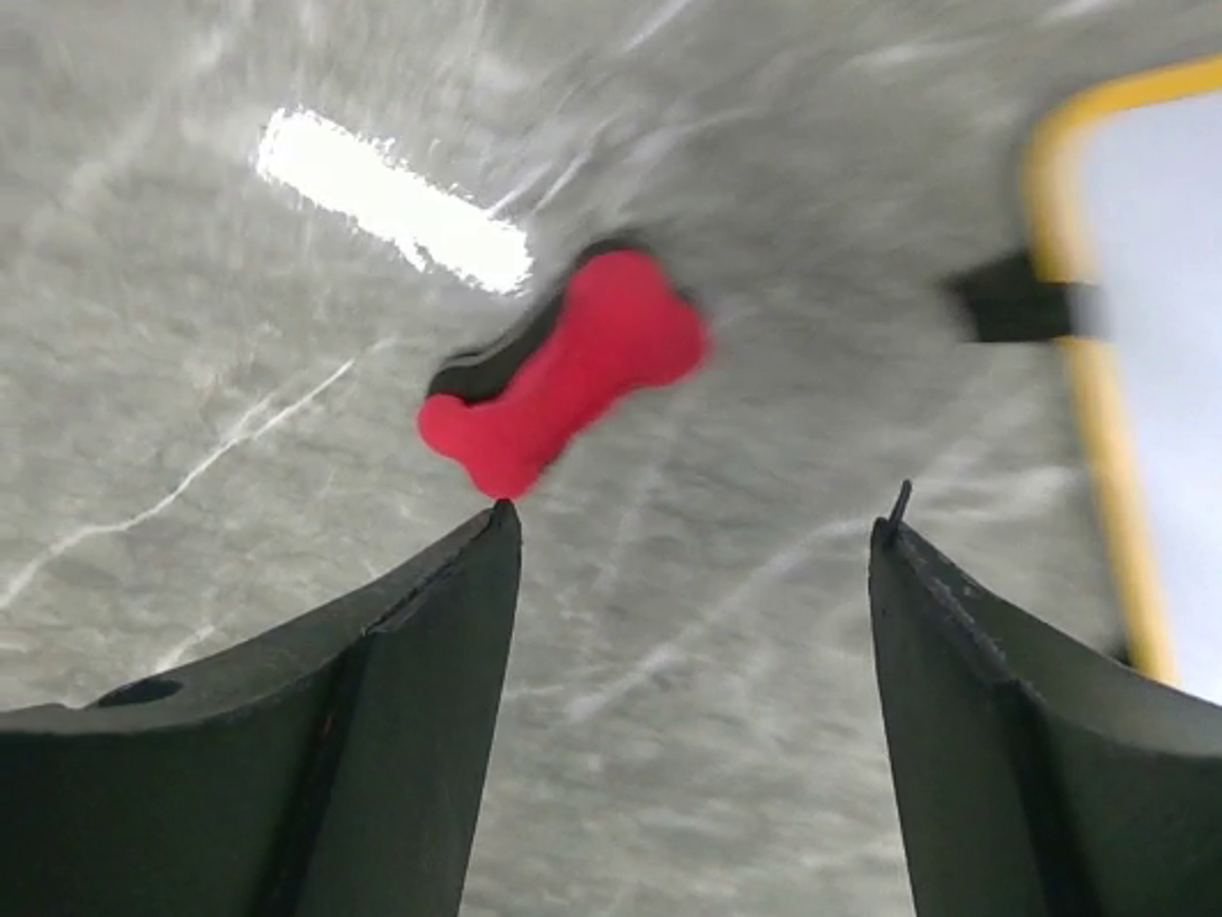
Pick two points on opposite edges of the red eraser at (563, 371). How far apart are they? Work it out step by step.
Actual size ≈ 7.0 cm
Endpoints: (450, 459), (672, 288)
Apparent size = √((672 − 450)² + (459 − 288)²) = 280 px
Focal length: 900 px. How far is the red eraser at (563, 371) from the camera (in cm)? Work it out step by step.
Distance = focal length × actual size / apparent size = 900 × 7.0 / 280 = 22.5 cm
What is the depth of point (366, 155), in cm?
21.0
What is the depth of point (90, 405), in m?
0.23
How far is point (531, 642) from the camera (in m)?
0.28
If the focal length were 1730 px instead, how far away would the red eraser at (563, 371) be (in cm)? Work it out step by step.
Distance = focal length × actual size / apparent size = 1730 × 7.0 / 280 = 43.2 cm
